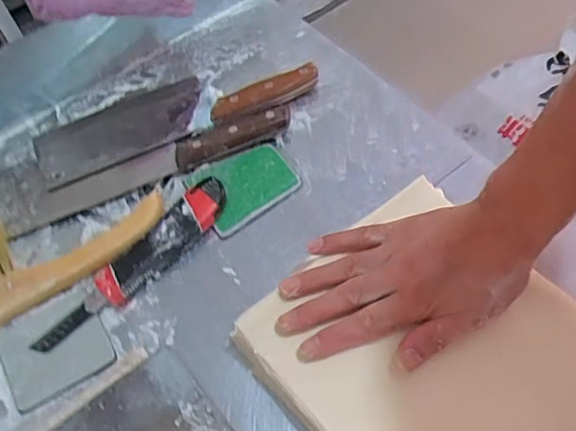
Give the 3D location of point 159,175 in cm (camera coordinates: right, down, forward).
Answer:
(-12.7, -4.0, 55.7)

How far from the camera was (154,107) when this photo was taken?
1.998ft

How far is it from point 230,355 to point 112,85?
35.0 cm

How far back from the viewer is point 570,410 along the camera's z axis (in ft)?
1.421

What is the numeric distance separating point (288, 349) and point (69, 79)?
0.409m

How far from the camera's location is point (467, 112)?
150.4 centimetres

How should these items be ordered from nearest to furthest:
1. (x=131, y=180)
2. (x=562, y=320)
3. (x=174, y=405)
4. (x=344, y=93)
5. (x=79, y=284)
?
(x=174, y=405) < (x=562, y=320) < (x=79, y=284) < (x=131, y=180) < (x=344, y=93)

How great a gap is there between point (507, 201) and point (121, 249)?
332 mm

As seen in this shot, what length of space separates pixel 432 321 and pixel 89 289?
29.6 centimetres

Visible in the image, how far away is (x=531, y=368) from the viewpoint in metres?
0.445

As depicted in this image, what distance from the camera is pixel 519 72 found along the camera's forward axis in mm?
1510

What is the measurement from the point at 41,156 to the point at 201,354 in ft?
0.896

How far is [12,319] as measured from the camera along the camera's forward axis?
48.6 centimetres

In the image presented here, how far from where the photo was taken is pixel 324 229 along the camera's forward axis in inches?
20.88

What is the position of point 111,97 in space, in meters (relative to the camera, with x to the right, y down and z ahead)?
(-0.197, -0.131, 0.633)

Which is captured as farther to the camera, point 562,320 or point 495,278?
point 562,320

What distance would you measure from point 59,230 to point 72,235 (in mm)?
14

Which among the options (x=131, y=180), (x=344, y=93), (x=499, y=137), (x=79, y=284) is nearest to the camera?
(x=79, y=284)

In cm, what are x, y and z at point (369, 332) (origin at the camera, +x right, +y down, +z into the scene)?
(6.1, 8.8, 42.3)

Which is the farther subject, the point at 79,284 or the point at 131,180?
the point at 131,180

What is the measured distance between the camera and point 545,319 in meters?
0.456

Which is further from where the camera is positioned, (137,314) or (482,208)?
(137,314)

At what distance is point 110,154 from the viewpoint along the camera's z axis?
57.2 centimetres
